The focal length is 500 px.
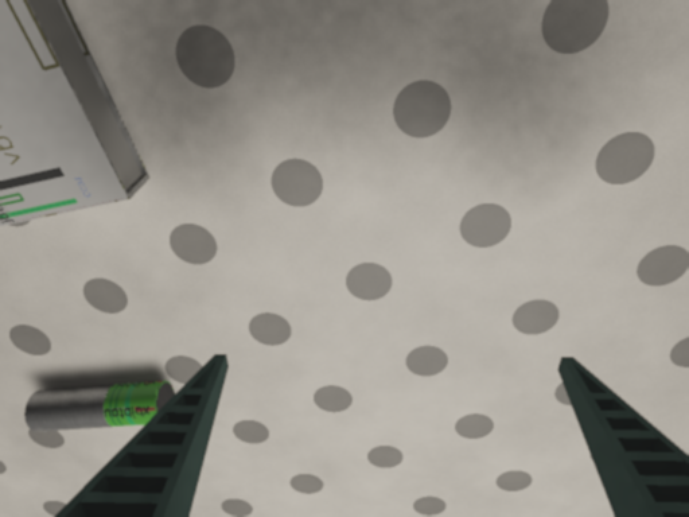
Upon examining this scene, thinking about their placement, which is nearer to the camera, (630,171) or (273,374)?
(630,171)

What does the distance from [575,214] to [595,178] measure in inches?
0.62

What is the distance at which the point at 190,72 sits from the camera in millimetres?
172

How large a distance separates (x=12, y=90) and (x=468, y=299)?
186 millimetres

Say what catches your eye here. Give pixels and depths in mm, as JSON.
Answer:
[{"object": "battery", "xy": [96, 405], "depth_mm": 243}]

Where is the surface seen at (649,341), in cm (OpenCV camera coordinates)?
(13.9, 3.8, 22.6)

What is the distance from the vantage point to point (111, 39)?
16.8 centimetres

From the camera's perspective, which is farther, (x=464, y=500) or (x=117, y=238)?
(x=464, y=500)

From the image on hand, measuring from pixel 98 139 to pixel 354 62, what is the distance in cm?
9.0

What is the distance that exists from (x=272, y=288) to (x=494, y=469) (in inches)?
6.66

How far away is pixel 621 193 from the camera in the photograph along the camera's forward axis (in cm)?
18.8

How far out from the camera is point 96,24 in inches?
6.52

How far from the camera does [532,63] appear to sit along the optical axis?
0.165 metres

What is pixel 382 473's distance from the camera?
289mm

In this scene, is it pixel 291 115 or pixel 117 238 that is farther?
pixel 117 238

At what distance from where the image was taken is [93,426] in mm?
247

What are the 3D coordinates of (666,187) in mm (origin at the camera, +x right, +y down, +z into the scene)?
(121, -26, 186)

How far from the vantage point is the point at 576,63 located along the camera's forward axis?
164 millimetres
